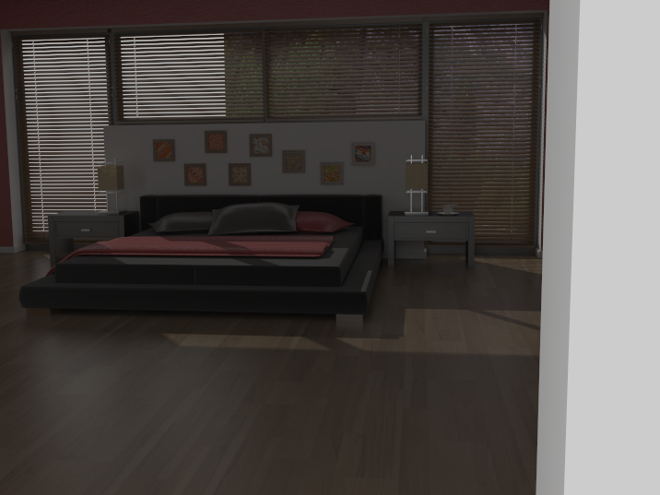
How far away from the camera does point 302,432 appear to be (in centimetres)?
311

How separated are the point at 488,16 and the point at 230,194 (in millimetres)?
2727

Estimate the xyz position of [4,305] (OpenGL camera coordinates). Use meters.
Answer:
(-2.18, -0.39, -5.38)

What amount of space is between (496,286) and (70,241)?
3900 mm

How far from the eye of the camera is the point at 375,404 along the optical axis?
3431mm

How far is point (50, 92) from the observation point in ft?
25.3

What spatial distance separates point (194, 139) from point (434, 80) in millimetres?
2197

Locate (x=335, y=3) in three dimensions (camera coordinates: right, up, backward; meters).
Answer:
(0.05, 2.12, -7.09)

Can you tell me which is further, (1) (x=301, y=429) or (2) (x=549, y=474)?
(1) (x=301, y=429)

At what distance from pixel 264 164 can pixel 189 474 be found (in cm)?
477

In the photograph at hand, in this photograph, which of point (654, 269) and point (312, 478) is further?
point (312, 478)

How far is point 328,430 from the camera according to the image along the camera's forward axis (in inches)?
124

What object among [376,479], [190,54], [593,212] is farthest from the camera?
[190,54]

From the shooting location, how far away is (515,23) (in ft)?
23.4

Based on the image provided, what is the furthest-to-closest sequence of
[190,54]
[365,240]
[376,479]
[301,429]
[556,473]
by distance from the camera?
[190,54] → [365,240] → [301,429] → [376,479] → [556,473]

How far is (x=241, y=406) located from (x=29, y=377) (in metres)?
1.12

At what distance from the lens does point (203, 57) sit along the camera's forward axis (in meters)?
7.52

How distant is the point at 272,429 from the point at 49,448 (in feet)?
2.72

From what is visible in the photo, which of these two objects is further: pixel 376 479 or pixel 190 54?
pixel 190 54

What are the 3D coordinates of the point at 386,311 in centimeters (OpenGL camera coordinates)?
(35, -40, -517)

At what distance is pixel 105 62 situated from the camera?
24.8 feet

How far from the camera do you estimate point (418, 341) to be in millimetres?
4434

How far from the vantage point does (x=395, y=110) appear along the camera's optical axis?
24.1ft
